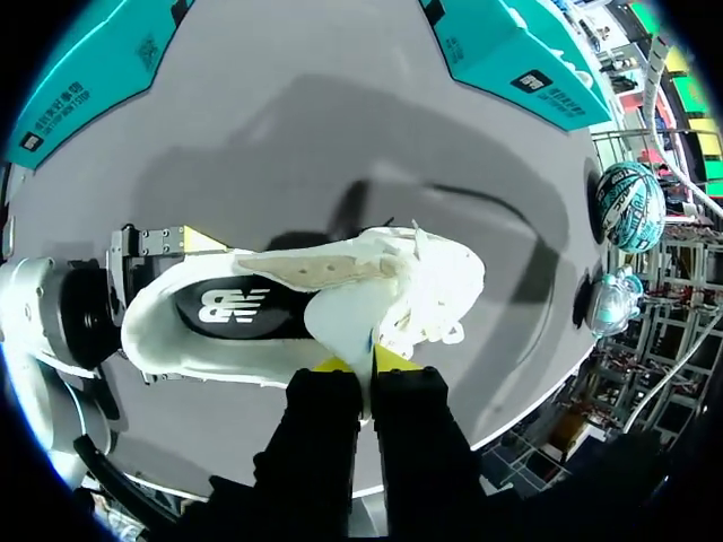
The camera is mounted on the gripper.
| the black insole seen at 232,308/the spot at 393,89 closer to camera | the black insole seen at 232,308 |
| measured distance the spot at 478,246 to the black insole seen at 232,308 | 26.7 cm |
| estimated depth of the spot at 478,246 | 26.9 cm |
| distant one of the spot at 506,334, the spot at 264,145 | the spot at 506,334 |
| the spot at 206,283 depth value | 14.6 cm |
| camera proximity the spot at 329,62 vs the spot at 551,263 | the spot at 329,62 |
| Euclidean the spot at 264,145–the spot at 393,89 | 15.8 cm |
